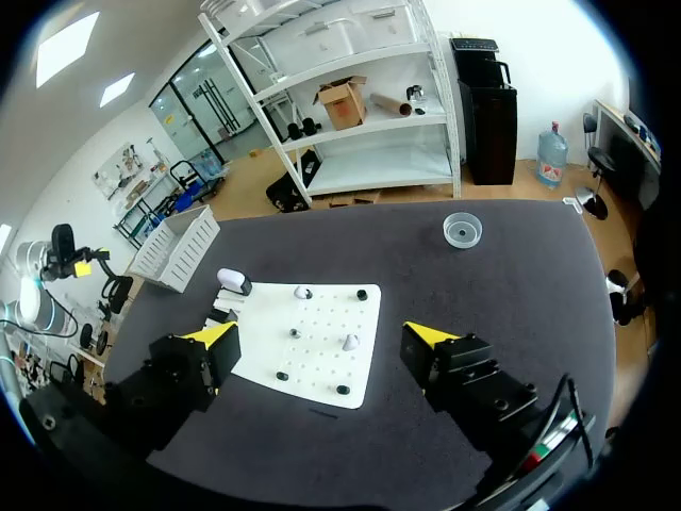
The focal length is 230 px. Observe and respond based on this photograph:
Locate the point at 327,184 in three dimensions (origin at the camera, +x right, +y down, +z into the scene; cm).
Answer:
(-0.2, -49.0, 168.2)

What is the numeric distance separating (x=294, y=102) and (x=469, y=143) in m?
1.379

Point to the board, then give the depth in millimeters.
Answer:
(320,367), 243 millimeters

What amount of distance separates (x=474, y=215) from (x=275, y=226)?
39.0 cm

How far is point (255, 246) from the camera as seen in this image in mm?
459

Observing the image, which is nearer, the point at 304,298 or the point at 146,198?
the point at 304,298

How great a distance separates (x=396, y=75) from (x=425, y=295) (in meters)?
1.586

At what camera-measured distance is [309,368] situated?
24.7 cm

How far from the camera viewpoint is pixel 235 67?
919 mm

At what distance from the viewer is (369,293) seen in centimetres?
28.8

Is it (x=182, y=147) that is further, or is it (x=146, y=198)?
(x=182, y=147)

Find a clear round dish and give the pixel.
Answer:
(463,228)

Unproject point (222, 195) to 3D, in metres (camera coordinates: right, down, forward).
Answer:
(-1.512, -0.771, 2.955)

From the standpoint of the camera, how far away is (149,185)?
2968 millimetres

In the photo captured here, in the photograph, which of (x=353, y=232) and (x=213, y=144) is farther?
(x=213, y=144)

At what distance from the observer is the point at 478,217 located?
299 mm

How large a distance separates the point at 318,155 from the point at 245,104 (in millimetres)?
2141

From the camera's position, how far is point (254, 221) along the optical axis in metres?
0.526

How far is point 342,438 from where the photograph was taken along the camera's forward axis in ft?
0.596
